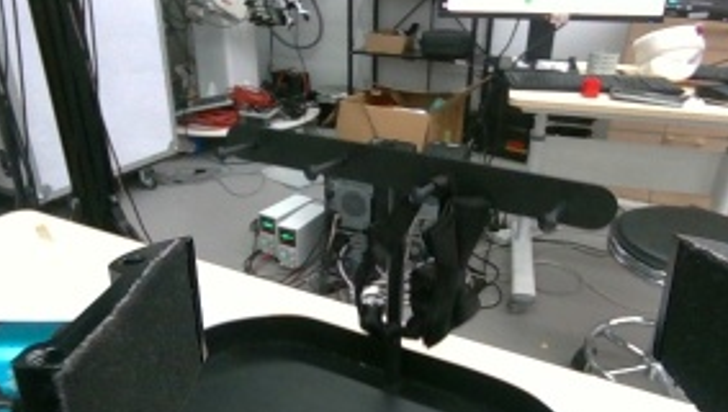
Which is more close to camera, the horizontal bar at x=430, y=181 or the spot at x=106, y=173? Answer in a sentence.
In this photo, of the horizontal bar at x=430, y=181 and the spot at x=106, y=173, the one closer to the camera is the horizontal bar at x=430, y=181.
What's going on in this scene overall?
This looks like a busy lab or workshop seen from a robot's gripper, with a black pegged rack and dark straps on a pale table in front. Behind it, there are electronic boxes and cables on the grey floor, an open box, shelving and a desk with a keyboard. A round stool stands off to the right.
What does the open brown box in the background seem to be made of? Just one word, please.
Cardboard
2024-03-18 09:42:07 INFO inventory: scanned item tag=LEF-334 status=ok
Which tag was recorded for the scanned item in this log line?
The scanned item's tag was LEF-334.
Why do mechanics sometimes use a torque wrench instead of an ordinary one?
A torque wrench lets them tighten a bolt to a specific torque, so it ends up neither too loose nor too tight.
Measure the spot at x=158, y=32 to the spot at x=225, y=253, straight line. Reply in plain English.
Straight-line distance, the spot at x=158, y=32 to the spot at x=225, y=253: 1.10 m.
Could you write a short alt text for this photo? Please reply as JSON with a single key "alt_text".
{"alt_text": "A black rack with pegs and dark straps hanging from it, standing on a pale table in a cluttered lab"}
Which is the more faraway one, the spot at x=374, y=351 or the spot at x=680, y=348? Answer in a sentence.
Of the spot at x=374, y=351 and the spot at x=680, y=348, the one sitting further away is the spot at x=374, y=351.
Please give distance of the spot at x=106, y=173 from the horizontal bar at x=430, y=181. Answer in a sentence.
The real-world distance between the spot at x=106, y=173 and the horizontal bar at x=430, y=181 is approximately 1.35 m.
